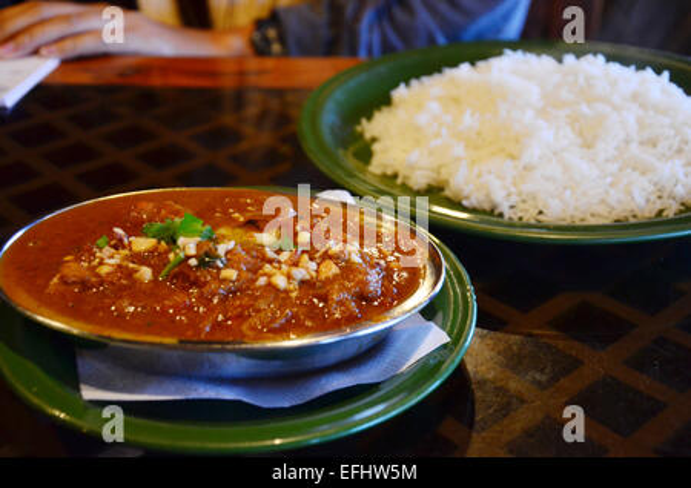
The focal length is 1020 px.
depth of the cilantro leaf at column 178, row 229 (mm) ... 441
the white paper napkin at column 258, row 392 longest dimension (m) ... 0.151
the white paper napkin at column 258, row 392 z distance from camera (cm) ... 41.1
